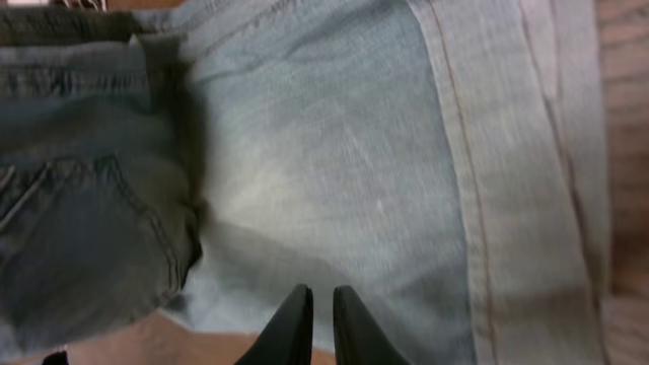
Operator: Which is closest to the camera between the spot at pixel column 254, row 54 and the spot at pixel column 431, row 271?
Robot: spot at pixel column 431, row 271
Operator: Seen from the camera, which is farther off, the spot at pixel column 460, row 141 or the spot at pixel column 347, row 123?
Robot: spot at pixel column 347, row 123
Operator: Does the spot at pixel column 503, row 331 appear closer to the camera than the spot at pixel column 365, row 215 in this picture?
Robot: Yep.
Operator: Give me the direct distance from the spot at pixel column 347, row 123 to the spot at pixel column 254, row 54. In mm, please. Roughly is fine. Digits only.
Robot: 79
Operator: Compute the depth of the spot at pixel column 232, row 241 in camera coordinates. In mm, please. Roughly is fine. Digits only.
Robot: 235
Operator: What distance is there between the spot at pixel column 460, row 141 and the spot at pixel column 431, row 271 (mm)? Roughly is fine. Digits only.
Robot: 59
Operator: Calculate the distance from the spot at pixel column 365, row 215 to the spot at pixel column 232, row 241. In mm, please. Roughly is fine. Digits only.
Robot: 112
